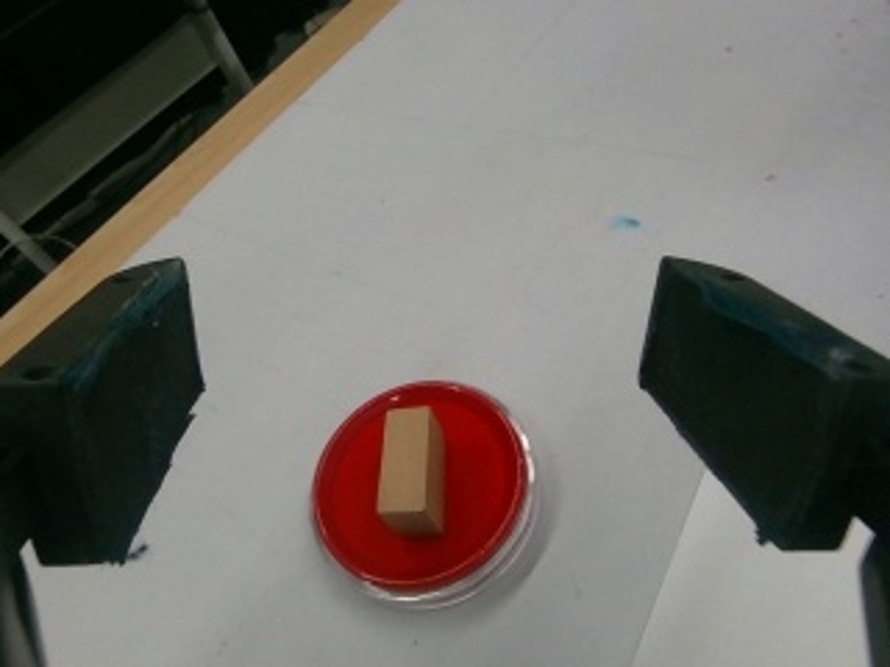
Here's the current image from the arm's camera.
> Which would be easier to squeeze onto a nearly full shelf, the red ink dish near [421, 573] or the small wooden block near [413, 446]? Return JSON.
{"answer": "the small wooden block"}
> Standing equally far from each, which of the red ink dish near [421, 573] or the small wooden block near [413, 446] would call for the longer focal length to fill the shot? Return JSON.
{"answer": "the small wooden block"}
